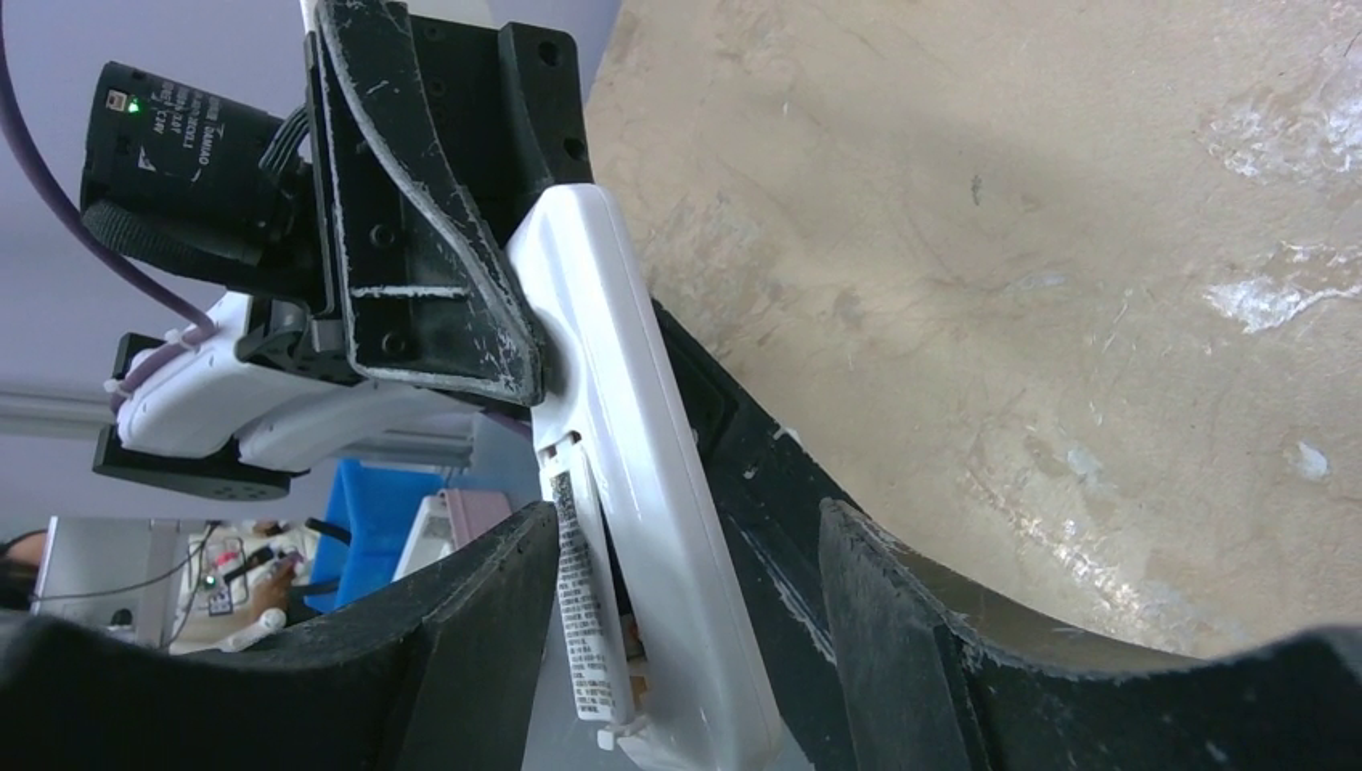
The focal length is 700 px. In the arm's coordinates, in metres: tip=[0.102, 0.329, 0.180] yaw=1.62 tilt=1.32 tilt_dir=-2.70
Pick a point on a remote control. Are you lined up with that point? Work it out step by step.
Remote control: pixel (651, 482)
Where the gripper would land if lowered vertically: (684, 518)
Offset right in the picture ≈ 0.004 m
Offset up in the picture ≈ 0.007 m
Picture right, in the arm's axes = (cos(yaw), sin(yaw)) = (cos(1.62), sin(1.62)) = (-0.049, 0.999)
Picture up, in the arm's axes = (-sin(yaw), cos(yaw)) = (-0.999, -0.049)
Move = offset right × picture right + offset up × picture up = 0.004 × (-0.049, 0.999) + 0.007 × (-0.999, -0.049) = (-0.007, 0.004) m
New position = tip + move = (0.102, 0.329) + (-0.007, 0.004) = (0.095, 0.333) m
Length of the move = √((-0.007)² + 0.004²) = 0.008 m
Lined up (within 0.02 m)? 0.008 < 0.02, so yes
